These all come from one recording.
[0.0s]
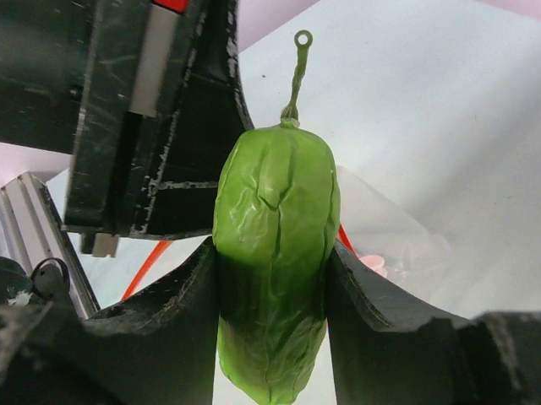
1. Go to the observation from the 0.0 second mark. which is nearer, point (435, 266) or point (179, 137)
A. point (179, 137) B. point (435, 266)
A. point (179, 137)
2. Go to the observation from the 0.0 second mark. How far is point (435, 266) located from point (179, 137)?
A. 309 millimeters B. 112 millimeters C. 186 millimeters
A. 309 millimeters
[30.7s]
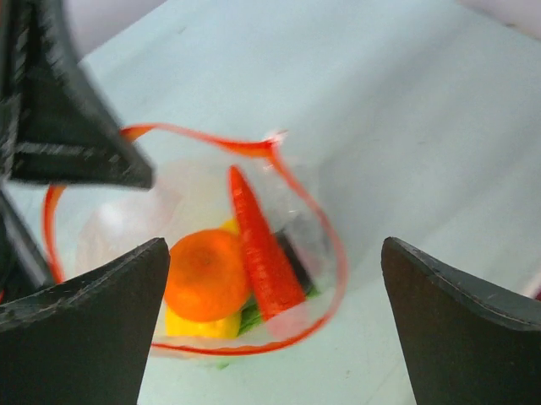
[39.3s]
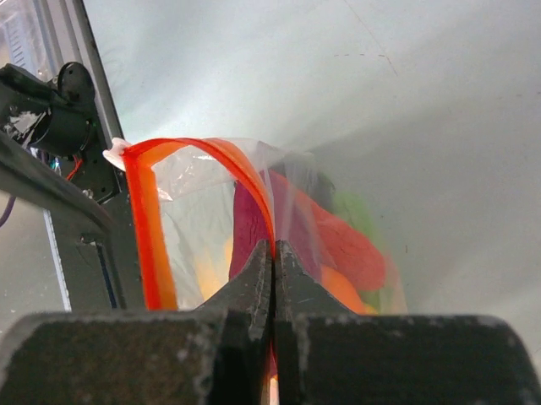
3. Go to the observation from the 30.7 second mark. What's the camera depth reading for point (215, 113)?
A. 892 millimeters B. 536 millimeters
B. 536 millimeters
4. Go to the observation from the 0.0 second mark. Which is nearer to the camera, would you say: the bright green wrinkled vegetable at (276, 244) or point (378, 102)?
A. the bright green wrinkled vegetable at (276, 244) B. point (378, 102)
A. the bright green wrinkled vegetable at (276, 244)
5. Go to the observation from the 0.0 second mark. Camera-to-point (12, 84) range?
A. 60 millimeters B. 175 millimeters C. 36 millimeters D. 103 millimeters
D. 103 millimeters
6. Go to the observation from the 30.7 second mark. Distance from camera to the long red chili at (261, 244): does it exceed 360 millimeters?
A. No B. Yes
A. No
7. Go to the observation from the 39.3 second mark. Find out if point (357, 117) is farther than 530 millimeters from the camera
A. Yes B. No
B. No
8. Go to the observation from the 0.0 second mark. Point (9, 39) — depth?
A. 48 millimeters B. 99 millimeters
B. 99 millimeters
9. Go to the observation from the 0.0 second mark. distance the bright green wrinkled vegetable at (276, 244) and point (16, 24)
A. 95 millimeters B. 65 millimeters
A. 95 millimeters
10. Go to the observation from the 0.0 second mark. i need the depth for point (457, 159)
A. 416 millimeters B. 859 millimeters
A. 416 millimeters
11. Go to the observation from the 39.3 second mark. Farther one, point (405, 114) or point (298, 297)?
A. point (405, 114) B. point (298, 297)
A. point (405, 114)
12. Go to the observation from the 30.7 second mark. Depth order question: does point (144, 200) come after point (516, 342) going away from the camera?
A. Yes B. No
A. Yes
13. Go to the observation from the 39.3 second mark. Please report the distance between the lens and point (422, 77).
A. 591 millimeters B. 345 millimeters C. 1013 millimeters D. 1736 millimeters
B. 345 millimeters
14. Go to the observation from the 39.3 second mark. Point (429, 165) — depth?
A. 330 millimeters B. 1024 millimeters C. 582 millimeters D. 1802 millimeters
A. 330 millimeters
